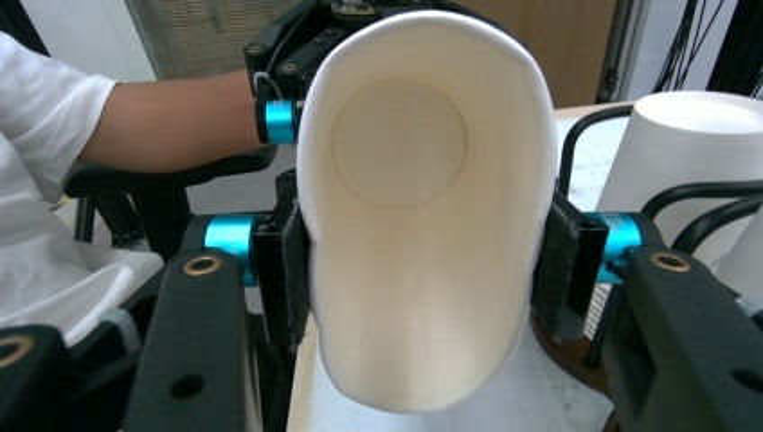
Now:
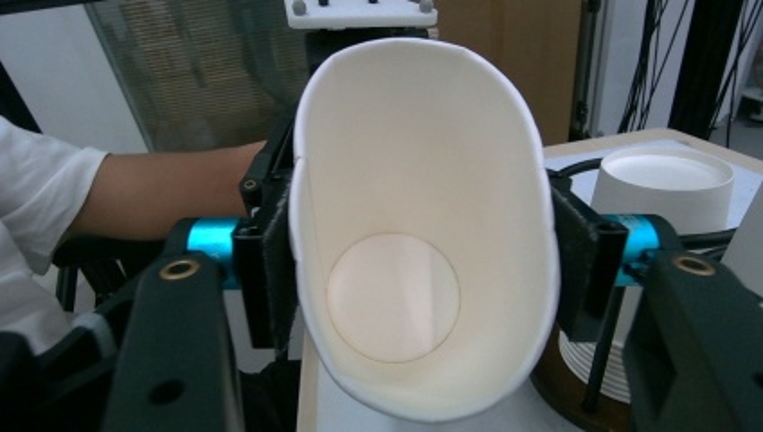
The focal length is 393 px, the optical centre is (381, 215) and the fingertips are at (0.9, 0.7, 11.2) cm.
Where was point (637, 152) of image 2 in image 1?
[677, 96]
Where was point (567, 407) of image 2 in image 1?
[570, 362]
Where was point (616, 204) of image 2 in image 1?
[647, 149]
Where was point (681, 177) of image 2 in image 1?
[725, 121]
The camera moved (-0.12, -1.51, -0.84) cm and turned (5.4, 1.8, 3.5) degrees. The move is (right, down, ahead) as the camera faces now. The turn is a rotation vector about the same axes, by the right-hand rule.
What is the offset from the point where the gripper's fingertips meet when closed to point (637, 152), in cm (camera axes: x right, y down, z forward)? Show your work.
Same point in image 1: (677, 96)
Lens distortion: small
Corrected for the turn = (677, 96) rotated by (-5.4, -1.8, -3.5) degrees = (645, 121)
Shift in y = 121 - 152 = -31 px
Pixels from centre = 121 - 215 = -94 px
Depth = (focal length * move down - pixels from centre * move ahead) / shift = (393 * (-1.51) - (-94) * (-0.84)) / (-31) = (-593.43 - 78.96) / (-31) = -672.39 / (-31) = 21.7 cm
Right of the camera ~ 14.3 cm
Down from the camera ~ -3.5 cm
From the fingertips = (right, down, depth) - fingertips = (14.3, -3.5, 21.7) - (0.9, 0.7, 11.2) = (13.4, -4.2, 10.5) cm
Is that point where the fingertips would close? no
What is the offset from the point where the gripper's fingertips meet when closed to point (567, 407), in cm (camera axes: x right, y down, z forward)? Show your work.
Same point in image 1: (570, 362)
Lens distortion: small, but the point shifts too little to triangulate reliably
Depth by eye ~ 22.8 cm
Right of the camera ~ 10.9 cm
Down from the camera ~ 11.3 cm
From the fingertips = (right, down, depth) - fingertips = (10.9, 11.3, 22.8) - (0.9, 0.7, 11.2) = (10.0, 10.6, 11.6) cm
Is that point where the fingertips would close? no
